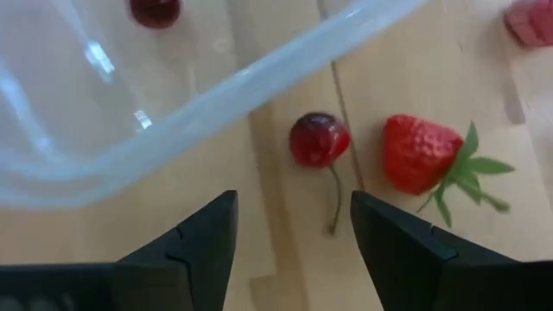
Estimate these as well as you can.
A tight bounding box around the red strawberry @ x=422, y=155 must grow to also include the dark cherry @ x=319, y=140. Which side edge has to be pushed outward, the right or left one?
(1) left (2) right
(1)
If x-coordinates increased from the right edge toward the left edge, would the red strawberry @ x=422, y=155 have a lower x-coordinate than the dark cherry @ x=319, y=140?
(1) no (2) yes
(2)
